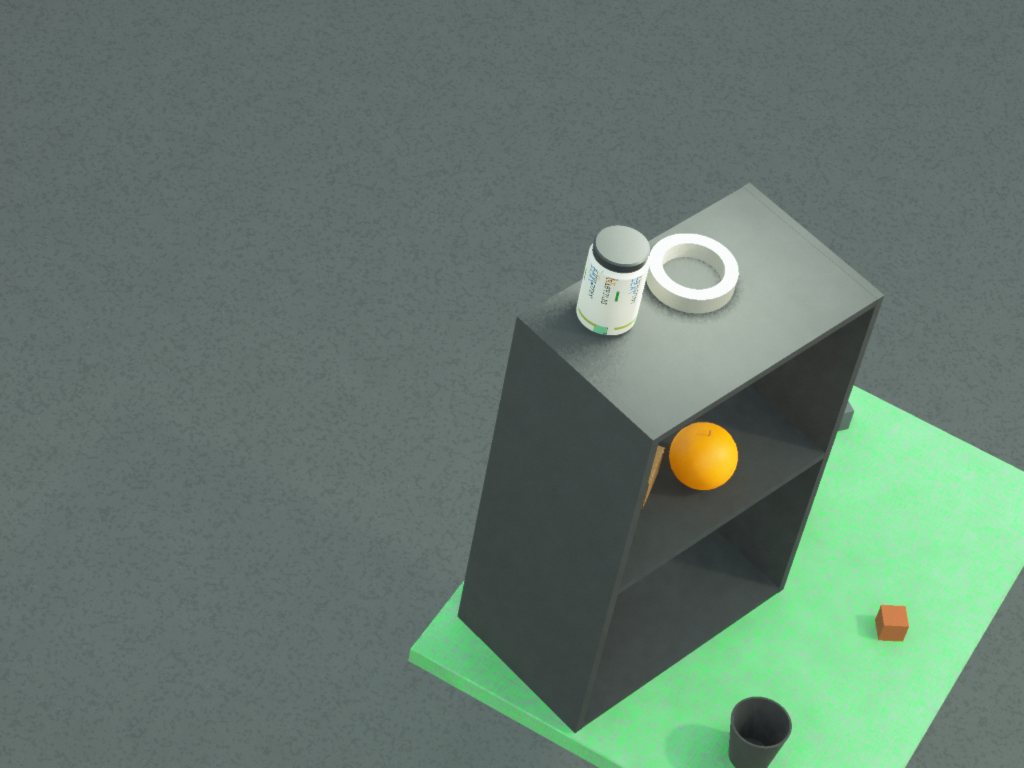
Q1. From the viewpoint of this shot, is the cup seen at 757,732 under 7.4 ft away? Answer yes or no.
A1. No

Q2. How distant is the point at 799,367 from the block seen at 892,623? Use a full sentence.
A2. The distance of the block seen at 892,623 from the point at 799,367 is about 1.4 ft.

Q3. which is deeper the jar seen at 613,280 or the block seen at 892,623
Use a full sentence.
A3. Out of the jar seen at 613,280 and the block seen at 892,623, the one further from the camera is the block.

